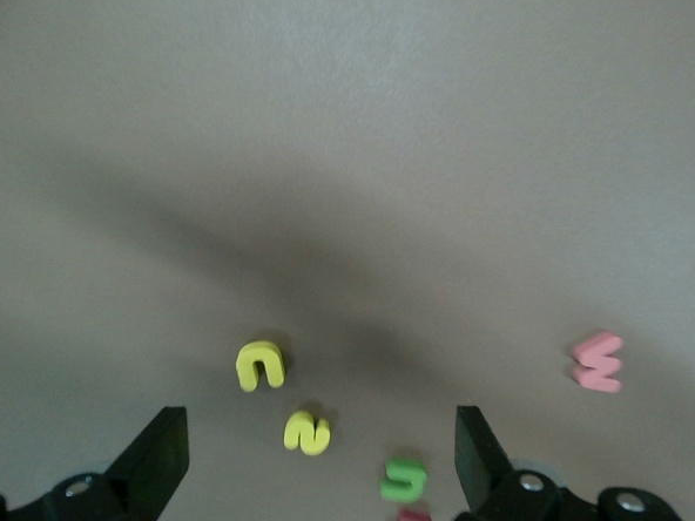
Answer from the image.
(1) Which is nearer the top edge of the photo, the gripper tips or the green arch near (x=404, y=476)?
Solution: the gripper tips
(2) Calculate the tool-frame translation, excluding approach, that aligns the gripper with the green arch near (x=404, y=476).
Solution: 4.1 centimetres right, 8.2 centimetres down
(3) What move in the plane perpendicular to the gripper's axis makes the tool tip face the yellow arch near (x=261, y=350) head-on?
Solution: 3.7 centimetres left, 0.1 centimetres up
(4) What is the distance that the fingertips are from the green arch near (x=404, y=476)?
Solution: 13.0 centimetres
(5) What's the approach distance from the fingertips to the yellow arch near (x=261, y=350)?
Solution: 7.2 centimetres
